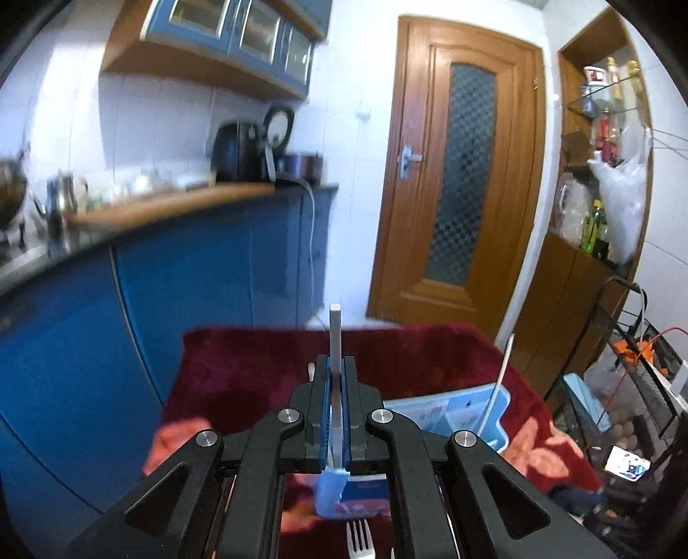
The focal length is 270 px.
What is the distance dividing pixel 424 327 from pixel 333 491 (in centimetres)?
41.5

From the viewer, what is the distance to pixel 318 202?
4.245ft

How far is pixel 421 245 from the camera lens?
1.397 m

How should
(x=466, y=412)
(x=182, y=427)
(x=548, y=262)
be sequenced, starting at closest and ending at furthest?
(x=466, y=412) → (x=182, y=427) → (x=548, y=262)

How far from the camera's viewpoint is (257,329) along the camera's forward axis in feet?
1.532

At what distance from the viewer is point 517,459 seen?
243 millimetres

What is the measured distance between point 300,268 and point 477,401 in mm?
1110

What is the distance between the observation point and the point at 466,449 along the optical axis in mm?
62

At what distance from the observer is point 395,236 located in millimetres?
1419

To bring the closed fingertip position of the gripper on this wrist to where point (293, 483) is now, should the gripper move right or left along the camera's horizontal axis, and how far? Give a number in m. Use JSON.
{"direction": "left", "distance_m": 0.048}

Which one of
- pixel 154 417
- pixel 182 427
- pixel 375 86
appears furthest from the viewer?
pixel 375 86

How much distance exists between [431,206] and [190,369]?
4.332 feet

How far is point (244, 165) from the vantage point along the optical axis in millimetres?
934

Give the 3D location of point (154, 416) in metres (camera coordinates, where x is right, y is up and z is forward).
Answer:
(-0.480, -0.320, 0.516)

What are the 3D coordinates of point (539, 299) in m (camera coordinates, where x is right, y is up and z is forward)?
(0.988, -0.028, 1.032)

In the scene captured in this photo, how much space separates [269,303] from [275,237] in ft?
0.887

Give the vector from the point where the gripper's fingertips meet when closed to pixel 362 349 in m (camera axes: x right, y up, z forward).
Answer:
(0.042, -0.060, 0.319)

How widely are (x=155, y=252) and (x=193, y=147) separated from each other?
819mm

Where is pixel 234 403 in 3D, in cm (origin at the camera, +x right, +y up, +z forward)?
(-13.7, -14.4, 31.2)

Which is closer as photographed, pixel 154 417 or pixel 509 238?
pixel 154 417

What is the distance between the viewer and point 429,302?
149.6 centimetres

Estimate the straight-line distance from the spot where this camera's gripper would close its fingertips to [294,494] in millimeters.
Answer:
203

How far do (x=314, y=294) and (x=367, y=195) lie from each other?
2.099 ft

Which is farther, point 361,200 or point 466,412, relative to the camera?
point 361,200

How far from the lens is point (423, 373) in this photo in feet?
1.323

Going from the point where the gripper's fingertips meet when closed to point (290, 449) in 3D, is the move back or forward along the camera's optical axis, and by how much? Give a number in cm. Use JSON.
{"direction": "back", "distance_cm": 6.4}

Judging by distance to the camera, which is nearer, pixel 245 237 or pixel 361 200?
pixel 245 237
